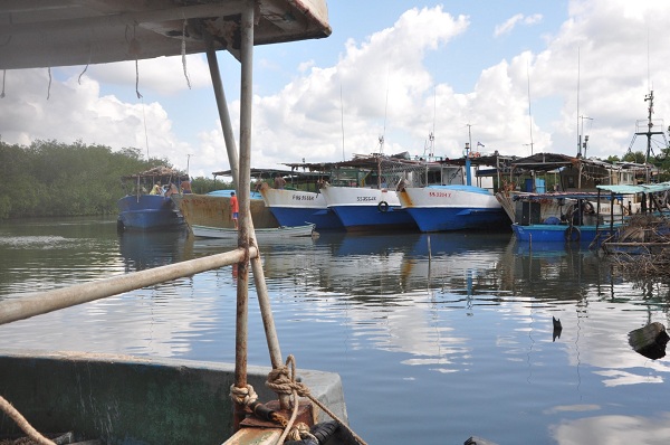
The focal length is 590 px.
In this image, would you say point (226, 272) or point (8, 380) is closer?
point (8, 380)

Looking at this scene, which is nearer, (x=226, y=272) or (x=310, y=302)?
(x=310, y=302)

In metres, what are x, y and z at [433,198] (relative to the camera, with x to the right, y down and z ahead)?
(5.15, -1.25, 30.86)

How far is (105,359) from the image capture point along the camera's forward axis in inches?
129

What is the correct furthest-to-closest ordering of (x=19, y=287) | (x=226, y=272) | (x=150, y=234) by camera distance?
(x=150, y=234) → (x=226, y=272) → (x=19, y=287)

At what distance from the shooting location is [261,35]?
10.8 feet

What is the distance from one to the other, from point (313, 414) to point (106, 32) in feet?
7.44

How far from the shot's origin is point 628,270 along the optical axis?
15234 millimetres

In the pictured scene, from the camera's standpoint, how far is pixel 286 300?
1195 cm

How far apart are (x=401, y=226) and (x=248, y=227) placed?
109 ft

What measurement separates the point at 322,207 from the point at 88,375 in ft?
105

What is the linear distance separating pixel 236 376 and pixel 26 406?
147cm

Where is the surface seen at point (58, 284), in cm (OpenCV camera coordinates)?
(-662, 149, 1419)

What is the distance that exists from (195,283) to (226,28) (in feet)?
39.5

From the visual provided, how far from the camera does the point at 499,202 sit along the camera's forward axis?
30.7 m

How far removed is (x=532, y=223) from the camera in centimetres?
2811

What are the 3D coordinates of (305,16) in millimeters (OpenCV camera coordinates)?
(-146, -1016, 2920)

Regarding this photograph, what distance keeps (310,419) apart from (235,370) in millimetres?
472

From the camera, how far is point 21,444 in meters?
3.06

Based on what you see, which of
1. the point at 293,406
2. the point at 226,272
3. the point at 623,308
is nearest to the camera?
the point at 293,406

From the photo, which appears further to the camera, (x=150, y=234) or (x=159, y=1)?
(x=150, y=234)

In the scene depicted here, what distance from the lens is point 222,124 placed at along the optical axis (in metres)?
3.25

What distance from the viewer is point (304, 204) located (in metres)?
34.5
